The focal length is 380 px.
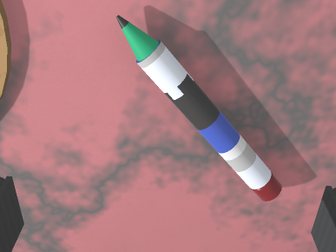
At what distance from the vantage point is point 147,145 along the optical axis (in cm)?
15.1

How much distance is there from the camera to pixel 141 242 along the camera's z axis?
0.582ft

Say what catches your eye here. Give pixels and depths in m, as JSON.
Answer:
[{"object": "pen", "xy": [200, 110], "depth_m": 0.132}]

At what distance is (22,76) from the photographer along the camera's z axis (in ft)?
0.445

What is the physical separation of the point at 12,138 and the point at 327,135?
0.123 meters

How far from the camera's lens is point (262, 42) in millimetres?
131

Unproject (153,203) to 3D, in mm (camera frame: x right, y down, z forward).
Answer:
(-6, 34, 166)

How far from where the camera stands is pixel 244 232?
0.175 metres

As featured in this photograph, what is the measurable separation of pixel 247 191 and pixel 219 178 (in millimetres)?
14

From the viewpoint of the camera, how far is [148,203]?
0.543 ft

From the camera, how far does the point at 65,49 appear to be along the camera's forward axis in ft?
0.431

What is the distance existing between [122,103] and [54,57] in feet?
0.094

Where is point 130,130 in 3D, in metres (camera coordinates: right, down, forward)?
(-0.014, 0.002, 0.147)

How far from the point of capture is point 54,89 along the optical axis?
0.138m
